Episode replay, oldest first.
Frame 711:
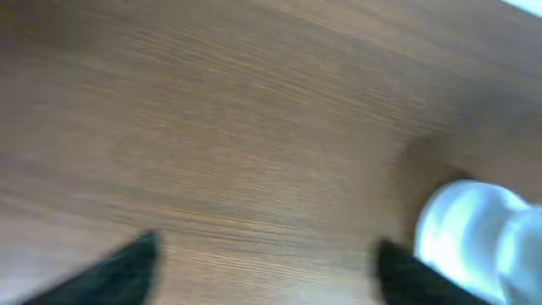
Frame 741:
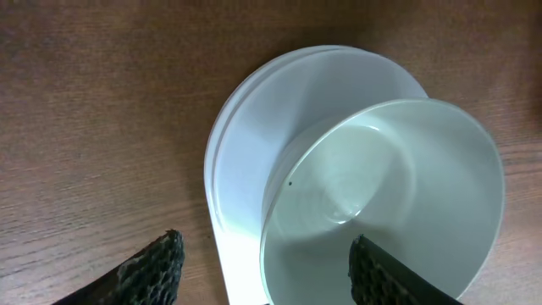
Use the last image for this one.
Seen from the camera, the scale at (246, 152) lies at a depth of 14.1 cm.
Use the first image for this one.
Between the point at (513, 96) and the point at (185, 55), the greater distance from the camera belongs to the point at (513, 96).
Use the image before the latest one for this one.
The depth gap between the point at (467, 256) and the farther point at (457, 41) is 11.3 cm.
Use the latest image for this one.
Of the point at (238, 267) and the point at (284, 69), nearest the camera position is the point at (284, 69).
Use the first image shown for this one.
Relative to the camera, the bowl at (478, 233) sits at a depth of 27.6 cm.
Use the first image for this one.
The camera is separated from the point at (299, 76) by 32.0 cm.
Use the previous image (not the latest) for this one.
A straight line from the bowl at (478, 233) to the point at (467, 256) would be 2.6 cm long.
